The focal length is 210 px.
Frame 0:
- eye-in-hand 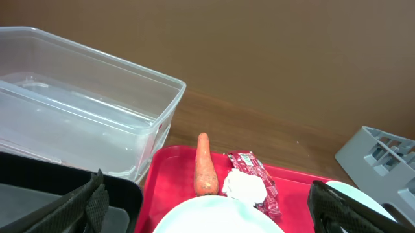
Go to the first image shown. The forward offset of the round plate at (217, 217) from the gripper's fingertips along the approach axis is 4.5 inches.
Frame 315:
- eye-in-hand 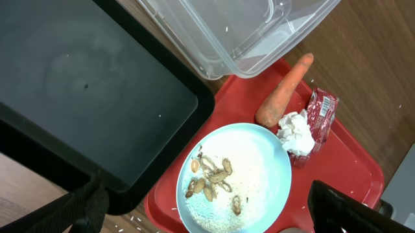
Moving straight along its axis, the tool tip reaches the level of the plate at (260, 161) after 7.6 inches.
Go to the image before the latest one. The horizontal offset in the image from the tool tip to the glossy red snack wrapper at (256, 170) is 3.2 inches right.
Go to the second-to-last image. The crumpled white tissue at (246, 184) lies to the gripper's right.
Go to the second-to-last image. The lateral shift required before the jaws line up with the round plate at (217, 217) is 0.5 inches right.
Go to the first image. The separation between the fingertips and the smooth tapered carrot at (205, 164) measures 8.7 inches.
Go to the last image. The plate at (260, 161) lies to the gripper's right.
